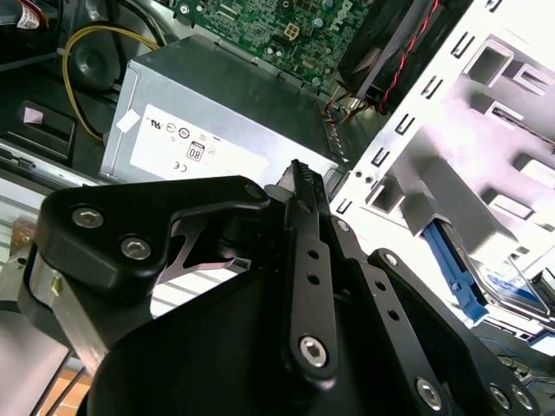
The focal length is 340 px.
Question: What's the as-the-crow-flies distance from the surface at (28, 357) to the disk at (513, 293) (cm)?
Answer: 50.3 centimetres

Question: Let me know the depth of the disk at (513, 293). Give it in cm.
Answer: 30.1 centimetres

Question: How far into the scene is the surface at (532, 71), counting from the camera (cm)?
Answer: 29.4 centimetres

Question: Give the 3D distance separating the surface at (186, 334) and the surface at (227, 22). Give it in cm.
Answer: 29.8 centimetres

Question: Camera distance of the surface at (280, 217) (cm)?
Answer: 11.7 centimetres

